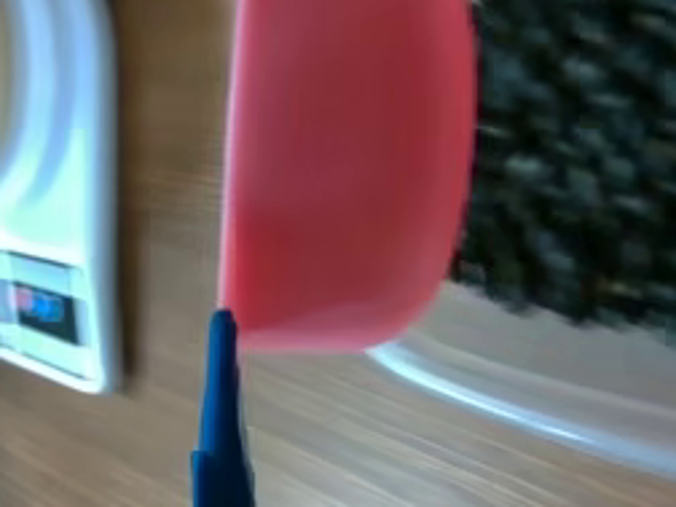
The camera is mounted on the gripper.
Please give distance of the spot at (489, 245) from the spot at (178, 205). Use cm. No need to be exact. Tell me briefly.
Between the spot at (489, 245) and the spot at (178, 205), the distance is 17 cm.
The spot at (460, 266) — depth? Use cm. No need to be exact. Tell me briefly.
From the viewpoint of this photo, the spot at (460, 266) is 23 cm away.
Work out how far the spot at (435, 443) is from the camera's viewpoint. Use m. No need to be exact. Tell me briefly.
In camera coordinates, the spot at (435, 443) has a depth of 0.29 m.
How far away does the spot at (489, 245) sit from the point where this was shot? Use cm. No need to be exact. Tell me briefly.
The spot at (489, 245) appears at a camera distance of 23 cm.
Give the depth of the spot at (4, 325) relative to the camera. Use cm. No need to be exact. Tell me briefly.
The spot at (4, 325) has a depth from the camera of 43 cm.
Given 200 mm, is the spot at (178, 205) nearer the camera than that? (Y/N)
N
